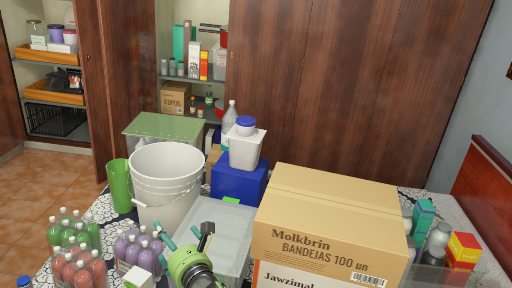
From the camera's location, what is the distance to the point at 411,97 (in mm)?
2615

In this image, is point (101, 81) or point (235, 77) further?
point (235, 77)

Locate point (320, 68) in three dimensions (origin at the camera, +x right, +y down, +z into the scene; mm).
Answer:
(459, -538, 2574)

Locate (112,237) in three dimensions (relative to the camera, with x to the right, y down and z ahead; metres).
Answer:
(-0.625, 0.407, 1.573)

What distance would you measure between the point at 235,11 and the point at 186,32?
464mm

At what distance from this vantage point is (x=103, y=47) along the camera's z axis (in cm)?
210.3

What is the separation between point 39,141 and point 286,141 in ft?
6.892

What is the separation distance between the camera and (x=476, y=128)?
233.6 centimetres

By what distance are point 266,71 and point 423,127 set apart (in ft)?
4.105

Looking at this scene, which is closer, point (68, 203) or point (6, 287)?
point (6, 287)

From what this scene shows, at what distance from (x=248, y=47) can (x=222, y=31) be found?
0.272 metres

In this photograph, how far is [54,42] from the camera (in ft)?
9.361

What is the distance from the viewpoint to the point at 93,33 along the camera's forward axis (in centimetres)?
219.6

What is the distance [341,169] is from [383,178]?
1.153ft

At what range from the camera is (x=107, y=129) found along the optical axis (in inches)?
99.49

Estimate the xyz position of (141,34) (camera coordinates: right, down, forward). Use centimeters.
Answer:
(-76.0, -72.7, 239.9)

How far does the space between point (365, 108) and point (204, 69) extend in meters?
1.237

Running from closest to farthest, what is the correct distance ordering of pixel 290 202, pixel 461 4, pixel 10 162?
pixel 290 202 < pixel 461 4 < pixel 10 162

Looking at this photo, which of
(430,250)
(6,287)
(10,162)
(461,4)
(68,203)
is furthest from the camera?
(10,162)

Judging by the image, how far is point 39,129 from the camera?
3.083 m

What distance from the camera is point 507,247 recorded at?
1.653 m

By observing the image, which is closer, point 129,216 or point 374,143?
point 129,216

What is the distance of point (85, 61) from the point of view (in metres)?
2.199
